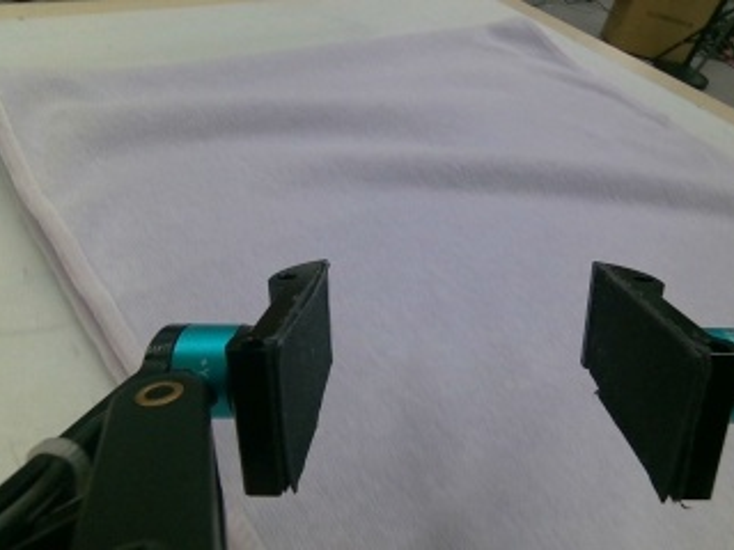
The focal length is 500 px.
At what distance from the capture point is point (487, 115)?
0.31 metres

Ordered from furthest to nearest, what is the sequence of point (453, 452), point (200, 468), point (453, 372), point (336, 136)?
point (336, 136), point (453, 372), point (453, 452), point (200, 468)

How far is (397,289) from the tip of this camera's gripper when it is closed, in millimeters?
81

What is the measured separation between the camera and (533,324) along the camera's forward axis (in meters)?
0.19

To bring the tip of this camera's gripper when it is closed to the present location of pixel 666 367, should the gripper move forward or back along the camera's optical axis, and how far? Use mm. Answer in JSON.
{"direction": "back", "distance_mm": 40}

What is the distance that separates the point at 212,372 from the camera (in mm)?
78

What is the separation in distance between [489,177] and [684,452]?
20.6cm

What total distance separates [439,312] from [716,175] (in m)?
0.24

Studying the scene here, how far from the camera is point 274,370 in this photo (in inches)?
2.84

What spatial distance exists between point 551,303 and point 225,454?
0.14m

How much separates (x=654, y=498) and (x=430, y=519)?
7.3cm

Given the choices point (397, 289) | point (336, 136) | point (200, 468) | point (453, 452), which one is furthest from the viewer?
point (336, 136)

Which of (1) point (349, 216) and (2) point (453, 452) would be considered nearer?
(2) point (453, 452)

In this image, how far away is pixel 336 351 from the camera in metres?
0.17

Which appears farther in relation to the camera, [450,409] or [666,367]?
[450,409]

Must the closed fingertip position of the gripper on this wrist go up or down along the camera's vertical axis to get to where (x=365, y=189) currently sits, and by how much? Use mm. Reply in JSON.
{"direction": "up", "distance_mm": 48}

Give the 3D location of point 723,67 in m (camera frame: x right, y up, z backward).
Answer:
(1.897, 1.108, -2.471)

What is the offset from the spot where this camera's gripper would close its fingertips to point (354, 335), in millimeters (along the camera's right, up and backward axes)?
(-24, -14, -63)

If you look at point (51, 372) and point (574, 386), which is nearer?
point (51, 372)

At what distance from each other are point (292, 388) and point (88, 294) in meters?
0.12

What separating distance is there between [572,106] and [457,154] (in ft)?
0.42

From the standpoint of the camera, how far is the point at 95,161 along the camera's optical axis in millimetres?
221

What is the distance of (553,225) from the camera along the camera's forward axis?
237 millimetres

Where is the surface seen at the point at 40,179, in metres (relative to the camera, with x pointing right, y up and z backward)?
(-0.129, 0.038, -0.208)

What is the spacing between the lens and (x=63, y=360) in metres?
0.15

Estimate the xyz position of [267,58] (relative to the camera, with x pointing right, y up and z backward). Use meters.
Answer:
(-0.061, 0.134, -0.314)

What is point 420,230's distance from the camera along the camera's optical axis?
0.22m
